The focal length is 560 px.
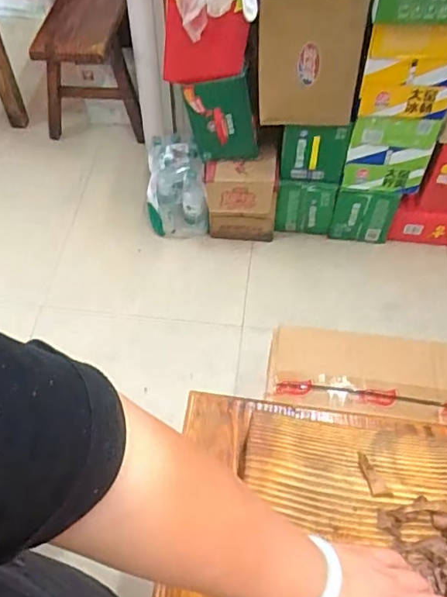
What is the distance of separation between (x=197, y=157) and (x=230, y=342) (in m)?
0.555

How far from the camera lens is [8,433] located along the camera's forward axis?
0.227 m

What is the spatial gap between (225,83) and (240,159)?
0.711ft

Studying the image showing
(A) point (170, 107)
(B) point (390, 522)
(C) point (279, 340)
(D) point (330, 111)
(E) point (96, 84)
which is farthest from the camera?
(E) point (96, 84)

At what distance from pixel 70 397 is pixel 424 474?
45.2cm

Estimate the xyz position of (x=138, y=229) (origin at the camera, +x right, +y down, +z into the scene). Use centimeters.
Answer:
(-29.0, -23.1, 189.1)

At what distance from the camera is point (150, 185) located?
5.621 ft

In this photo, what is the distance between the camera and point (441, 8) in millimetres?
1193

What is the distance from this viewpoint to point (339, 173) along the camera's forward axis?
1.596 meters

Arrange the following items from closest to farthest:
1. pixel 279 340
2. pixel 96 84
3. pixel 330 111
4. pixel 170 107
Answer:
pixel 279 340
pixel 330 111
pixel 170 107
pixel 96 84

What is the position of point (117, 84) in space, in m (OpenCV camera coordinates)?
(-0.368, -0.737, 1.950)

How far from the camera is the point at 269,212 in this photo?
1641mm

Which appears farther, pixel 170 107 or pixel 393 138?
pixel 170 107

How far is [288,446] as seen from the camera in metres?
0.595

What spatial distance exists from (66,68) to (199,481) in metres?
1.919

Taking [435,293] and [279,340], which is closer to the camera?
[279,340]

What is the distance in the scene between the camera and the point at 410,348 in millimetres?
994

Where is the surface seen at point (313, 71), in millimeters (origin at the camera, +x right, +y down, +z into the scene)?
(210, -532, 1358)

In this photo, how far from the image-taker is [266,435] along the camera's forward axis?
598mm

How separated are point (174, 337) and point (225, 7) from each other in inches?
34.31

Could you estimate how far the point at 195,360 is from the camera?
1685 mm

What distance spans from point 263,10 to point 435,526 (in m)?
1.103

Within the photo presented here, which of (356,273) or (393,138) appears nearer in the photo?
(393,138)
